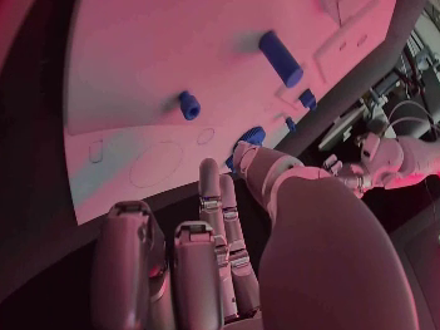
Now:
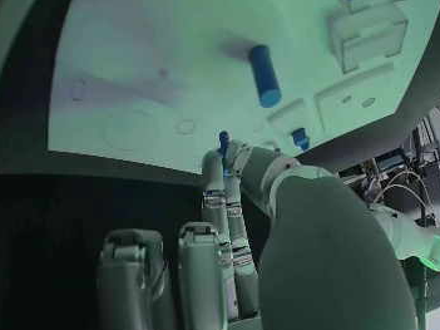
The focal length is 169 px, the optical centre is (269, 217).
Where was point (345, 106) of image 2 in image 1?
[342, 52]
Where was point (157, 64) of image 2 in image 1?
[175, 89]
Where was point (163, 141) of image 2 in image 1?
[186, 159]
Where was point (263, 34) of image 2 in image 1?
[269, 19]
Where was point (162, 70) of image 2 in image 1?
[181, 93]
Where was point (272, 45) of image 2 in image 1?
[277, 26]
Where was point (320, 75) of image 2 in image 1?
[316, 36]
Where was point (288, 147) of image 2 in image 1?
[296, 112]
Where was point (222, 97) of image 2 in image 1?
[237, 93]
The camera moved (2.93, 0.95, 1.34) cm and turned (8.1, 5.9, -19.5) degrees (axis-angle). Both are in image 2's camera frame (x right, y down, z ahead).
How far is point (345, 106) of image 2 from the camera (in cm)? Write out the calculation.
Match in image 1: (342, 52)
Lens distortion: too large to triangulate
Depth by eye ≈ 22.0 cm
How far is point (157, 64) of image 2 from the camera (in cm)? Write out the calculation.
Match in image 1: (175, 89)
Lens distortion: too large to triangulate
Depth by eye ≈ 8.4 cm
